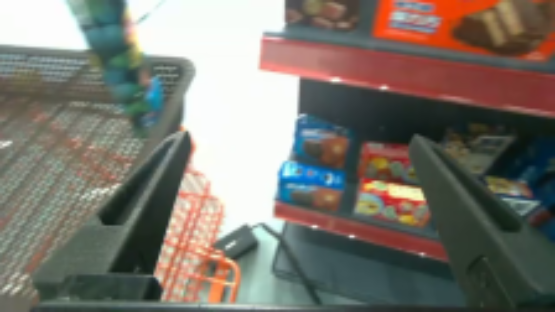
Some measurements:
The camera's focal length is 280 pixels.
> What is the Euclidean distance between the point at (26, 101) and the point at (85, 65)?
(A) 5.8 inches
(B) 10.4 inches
(A) 5.8 inches
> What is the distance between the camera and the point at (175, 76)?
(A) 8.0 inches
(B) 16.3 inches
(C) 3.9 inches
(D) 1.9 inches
(B) 16.3 inches
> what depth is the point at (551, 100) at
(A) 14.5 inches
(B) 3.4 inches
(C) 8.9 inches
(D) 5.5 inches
(C) 8.9 inches
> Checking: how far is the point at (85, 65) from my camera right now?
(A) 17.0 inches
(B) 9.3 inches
(A) 17.0 inches
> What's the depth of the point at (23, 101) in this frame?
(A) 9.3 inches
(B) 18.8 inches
(B) 18.8 inches
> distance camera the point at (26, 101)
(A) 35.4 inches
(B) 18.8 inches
(B) 18.8 inches
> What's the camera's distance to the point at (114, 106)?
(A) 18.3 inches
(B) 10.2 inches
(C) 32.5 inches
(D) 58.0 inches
(A) 18.3 inches
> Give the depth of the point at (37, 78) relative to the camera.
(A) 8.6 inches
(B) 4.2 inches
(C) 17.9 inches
(C) 17.9 inches
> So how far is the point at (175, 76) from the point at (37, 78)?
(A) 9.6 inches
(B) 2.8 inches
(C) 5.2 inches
(A) 9.6 inches
